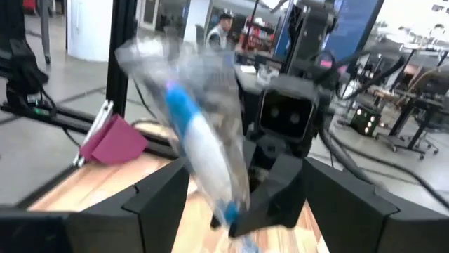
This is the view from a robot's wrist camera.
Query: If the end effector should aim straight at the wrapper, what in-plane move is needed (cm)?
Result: left: 2.2, up: 4.5
